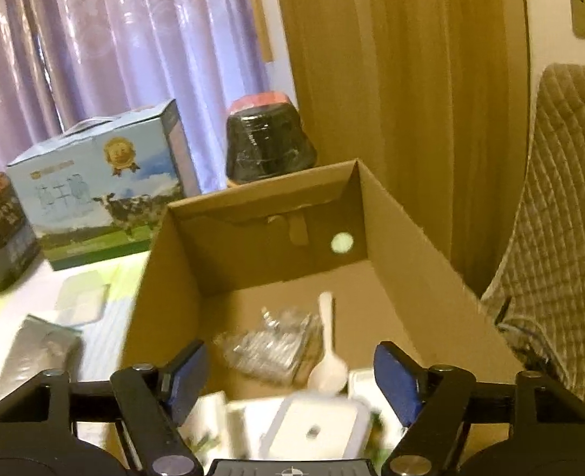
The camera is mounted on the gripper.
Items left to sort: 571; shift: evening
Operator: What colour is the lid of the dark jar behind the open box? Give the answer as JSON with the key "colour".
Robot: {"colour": "red"}
Operator: What's the camera's distance to the cardboard box at 423,256? (in cm) Number only.
Robot: 28.3
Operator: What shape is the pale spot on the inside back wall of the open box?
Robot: The pale spot is round.
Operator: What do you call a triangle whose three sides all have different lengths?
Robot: A scalene triangle
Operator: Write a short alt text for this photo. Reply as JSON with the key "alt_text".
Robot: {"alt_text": "An open cardboard box holding a white spoon and other items, with a jar and a picture-printed carton behind it"}
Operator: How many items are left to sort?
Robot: There are 571 items left to sort.
Operator: Say which is more distant from the camera: pixel 399,158 or pixel 61,208.
Robot: pixel 399,158
